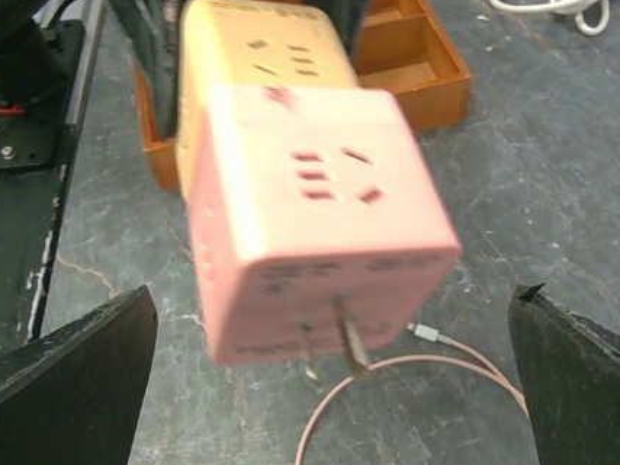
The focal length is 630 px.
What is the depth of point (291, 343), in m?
0.182
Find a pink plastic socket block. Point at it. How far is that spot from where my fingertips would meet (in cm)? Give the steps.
Where the fingertips would meet: pixel (331, 301), depth ≈ 15.0 cm
Pink plastic socket block: pixel (317, 220), depth ≈ 15.4 cm
Forward = object depth − fingertip depth = 15.4 − 15.0 = 0.4 cm
Right of the fingertips ≈ -0.4 cm
Down from the fingertips ≈ -1.9 cm
Straight-line distance = √(forward² + right² + down²) = √(0.4² + (-0.4)² + (-1.9)²) = 2.0 cm
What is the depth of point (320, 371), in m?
0.408
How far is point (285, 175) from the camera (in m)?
0.159
